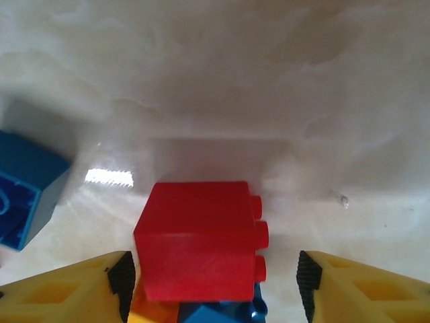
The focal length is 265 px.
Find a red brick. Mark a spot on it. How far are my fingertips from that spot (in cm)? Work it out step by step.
Where the fingertips would meet: pixel (216, 264), depth ≈ 9.3 cm
Red brick: pixel (195, 236), depth ≈ 8.2 cm
Forward = object depth - fingertip depth = 8.2 - 9.3 = -1.1 cm
Right of the fingertips ≈ -0.7 cm
Down from the fingertips ≈ -1.3 cm
Total distance = √(forward² + right² + down²) = √((-1.1)² + (-0.7)² + (-1.3)²) = 1.8 cm
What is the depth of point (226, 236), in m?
0.08
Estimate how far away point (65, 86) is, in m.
0.09
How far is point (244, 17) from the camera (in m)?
0.08
